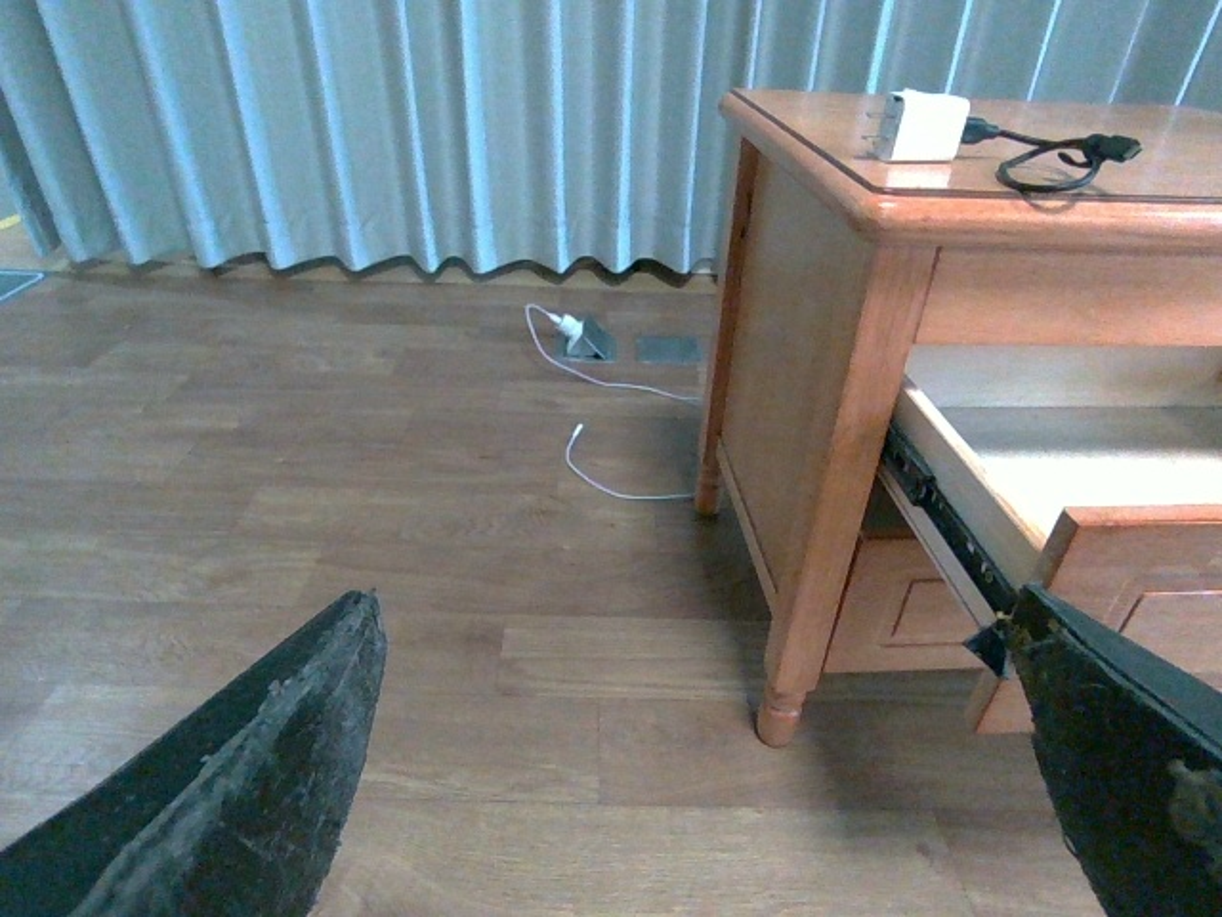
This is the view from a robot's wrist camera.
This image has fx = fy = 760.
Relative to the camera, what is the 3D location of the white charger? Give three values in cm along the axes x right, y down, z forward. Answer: 18.5, -20.5, 44.8
